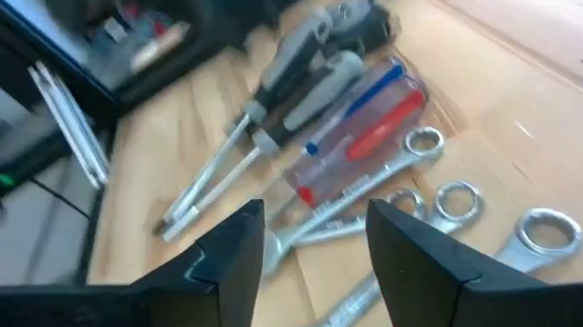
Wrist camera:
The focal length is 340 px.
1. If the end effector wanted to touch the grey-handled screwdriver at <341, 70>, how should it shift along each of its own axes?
0.9 in to the right / 1.1 in up / 6.1 in forward
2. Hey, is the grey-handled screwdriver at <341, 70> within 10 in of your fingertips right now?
yes
